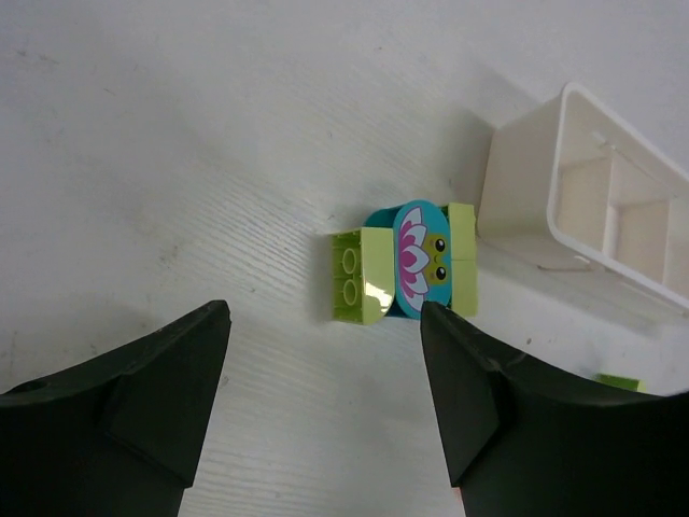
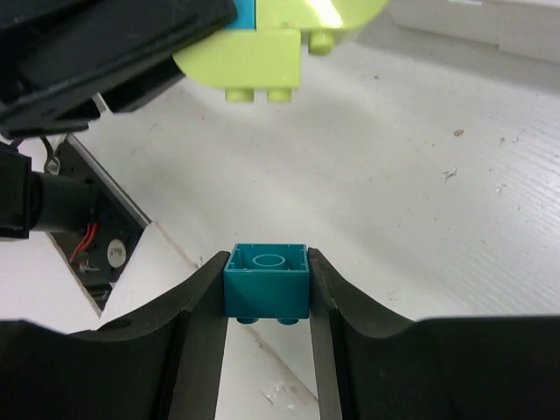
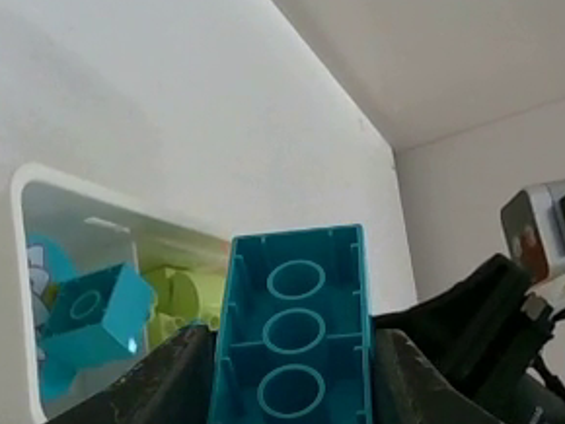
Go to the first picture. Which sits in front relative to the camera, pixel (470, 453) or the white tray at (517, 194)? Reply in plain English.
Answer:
Pixel (470, 453), by the look of it.
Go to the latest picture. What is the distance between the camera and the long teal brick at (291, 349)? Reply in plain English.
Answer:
That's 15.6 cm.
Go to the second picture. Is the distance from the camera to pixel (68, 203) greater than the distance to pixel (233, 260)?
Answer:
Yep
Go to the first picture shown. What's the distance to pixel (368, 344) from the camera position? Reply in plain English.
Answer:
It's about 23.7 cm away.
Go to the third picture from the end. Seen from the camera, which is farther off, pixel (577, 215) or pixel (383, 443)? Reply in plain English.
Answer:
Pixel (577, 215) lies farther out.
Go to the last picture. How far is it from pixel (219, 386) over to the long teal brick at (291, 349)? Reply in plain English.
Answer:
Looks like 2.2 cm.
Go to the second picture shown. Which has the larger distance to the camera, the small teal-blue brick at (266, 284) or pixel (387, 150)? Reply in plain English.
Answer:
Pixel (387, 150) is further away.
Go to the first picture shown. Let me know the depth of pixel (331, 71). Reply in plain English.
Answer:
Roughly 23.3 cm.
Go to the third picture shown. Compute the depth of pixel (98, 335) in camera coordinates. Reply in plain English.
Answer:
27.4 cm.
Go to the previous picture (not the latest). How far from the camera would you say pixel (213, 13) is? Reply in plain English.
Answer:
11.2 cm, roughly.
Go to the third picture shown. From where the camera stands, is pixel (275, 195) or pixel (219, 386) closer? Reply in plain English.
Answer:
Pixel (219, 386) sits closer.
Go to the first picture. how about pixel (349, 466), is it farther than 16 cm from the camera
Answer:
Yep
